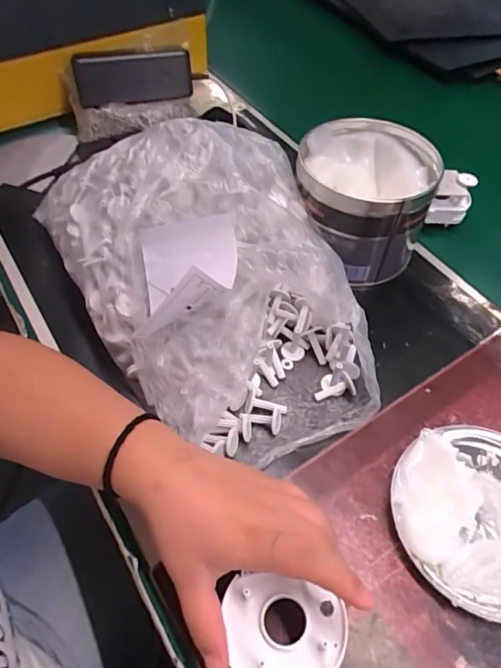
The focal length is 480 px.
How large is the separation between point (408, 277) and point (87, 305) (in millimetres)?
305

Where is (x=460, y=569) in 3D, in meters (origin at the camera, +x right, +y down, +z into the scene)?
(0.137, 0.154, 0.311)

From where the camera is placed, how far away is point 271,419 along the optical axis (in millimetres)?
368

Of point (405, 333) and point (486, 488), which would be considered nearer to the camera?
point (486, 488)

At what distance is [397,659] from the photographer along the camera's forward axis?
28.6 centimetres

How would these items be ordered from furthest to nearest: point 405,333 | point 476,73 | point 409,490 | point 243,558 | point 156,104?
point 476,73 > point 156,104 > point 405,333 > point 409,490 > point 243,558

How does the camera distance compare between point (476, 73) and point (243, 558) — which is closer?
point (243, 558)

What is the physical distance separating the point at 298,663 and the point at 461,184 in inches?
18.35

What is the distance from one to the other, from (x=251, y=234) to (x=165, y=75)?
0.985 ft

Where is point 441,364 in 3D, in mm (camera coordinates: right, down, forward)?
(168, 27, 420)

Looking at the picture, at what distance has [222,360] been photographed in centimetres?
37.1

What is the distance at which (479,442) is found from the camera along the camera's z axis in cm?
36.8

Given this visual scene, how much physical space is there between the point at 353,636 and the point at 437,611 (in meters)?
0.06

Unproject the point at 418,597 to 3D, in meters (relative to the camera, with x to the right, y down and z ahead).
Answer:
(0.107, 0.168, 0.305)

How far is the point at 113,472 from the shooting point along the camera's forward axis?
0.957 feet

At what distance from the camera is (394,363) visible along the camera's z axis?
16.41 inches

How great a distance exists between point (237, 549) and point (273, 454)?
0.10 metres

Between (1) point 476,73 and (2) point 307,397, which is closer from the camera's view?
(2) point 307,397

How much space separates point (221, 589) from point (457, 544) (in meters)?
0.16

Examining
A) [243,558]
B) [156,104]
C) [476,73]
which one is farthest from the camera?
[476,73]

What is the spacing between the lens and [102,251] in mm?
384

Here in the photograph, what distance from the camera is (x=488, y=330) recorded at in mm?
444

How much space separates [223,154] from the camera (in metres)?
0.39
